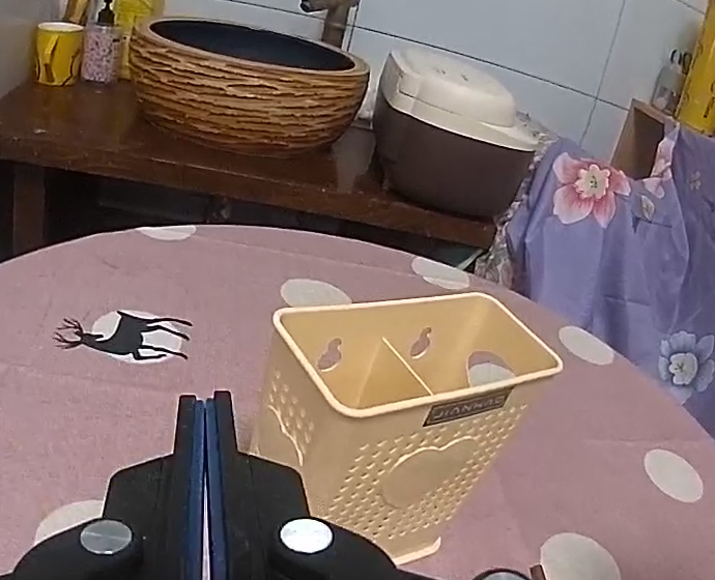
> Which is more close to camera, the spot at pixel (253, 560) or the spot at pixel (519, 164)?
The spot at pixel (253, 560) is nearer.
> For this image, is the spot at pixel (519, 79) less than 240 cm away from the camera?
yep
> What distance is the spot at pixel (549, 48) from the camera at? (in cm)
Depth: 128.2 cm.
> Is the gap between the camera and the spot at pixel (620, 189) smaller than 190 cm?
yep
